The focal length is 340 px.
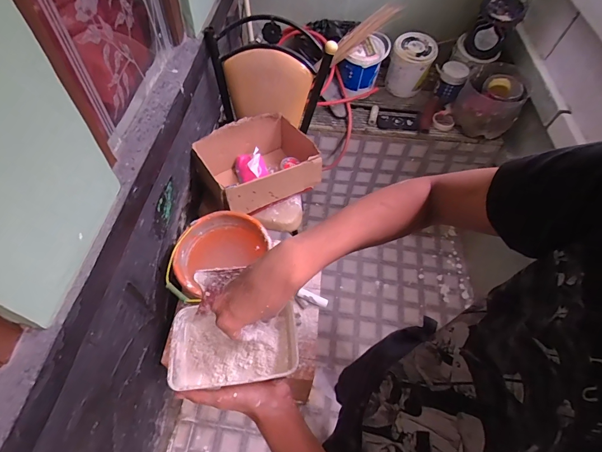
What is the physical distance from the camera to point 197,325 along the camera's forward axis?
0.503 meters

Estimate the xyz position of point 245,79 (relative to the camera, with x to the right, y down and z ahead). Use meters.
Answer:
(-0.196, -0.516, 1.209)

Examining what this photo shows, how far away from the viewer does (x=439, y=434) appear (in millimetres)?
356

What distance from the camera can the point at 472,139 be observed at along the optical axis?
1.411 metres

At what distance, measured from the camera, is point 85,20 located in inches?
25.04

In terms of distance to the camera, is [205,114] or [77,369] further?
[205,114]

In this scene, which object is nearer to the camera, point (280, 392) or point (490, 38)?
point (280, 392)

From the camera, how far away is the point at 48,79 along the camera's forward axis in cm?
51.0

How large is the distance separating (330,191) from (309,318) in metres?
0.860

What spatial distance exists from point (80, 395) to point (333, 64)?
4.452ft

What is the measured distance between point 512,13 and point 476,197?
1.238 meters

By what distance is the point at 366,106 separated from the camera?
1524 mm

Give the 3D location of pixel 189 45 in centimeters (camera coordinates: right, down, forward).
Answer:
(-33.3, -54.2, 102.7)

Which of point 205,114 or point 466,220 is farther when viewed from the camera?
point 205,114

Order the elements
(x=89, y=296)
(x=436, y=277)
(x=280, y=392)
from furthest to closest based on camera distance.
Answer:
(x=436, y=277)
(x=89, y=296)
(x=280, y=392)

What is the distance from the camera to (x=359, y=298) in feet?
5.268

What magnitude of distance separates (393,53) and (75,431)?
1.618 m

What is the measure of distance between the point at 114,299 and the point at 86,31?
1.810ft

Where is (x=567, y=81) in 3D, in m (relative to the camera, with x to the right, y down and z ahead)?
(0.885, -0.478, 1.139)

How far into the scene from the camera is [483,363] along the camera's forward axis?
0.307 meters

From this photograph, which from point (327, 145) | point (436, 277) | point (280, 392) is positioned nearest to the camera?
point (280, 392)

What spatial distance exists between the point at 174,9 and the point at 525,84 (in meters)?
1.233

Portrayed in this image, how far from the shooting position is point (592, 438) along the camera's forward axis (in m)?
0.201
